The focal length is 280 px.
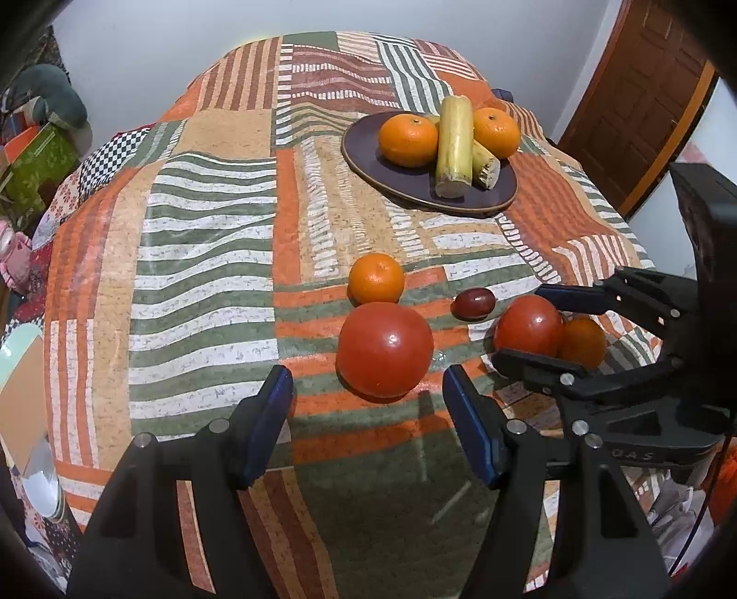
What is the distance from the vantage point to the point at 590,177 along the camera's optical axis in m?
1.47

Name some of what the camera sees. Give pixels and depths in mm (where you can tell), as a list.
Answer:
- big tomato (384, 348): 123 mm
- dark grape (474, 305): 168 mm
- wooden door (645, 106)
- dark plate (363, 159): 250 mm
- striped patchwork cloth (207, 230): 198 mm

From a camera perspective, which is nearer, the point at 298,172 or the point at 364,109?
the point at 298,172

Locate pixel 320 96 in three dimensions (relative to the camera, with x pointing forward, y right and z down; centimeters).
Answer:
(33.7, -7.2, -29.7)

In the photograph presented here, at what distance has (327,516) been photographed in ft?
0.34

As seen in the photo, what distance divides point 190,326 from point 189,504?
11.3 centimetres

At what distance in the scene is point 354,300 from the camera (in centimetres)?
17.9

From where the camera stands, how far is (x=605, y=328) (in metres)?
0.17

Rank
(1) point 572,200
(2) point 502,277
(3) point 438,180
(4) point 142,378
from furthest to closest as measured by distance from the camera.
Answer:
(1) point 572,200 → (3) point 438,180 → (2) point 502,277 → (4) point 142,378

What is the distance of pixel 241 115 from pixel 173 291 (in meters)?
0.27

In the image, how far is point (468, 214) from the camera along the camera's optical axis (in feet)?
0.77

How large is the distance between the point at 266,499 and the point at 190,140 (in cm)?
34.3

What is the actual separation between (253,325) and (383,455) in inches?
4.06

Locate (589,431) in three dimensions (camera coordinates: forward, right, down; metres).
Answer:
(0.074, 0.083, 0.051)

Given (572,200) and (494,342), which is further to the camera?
(572,200)

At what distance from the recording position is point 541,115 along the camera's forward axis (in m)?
1.48

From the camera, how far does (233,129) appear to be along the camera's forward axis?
0.28 meters

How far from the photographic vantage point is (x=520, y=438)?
0.205ft
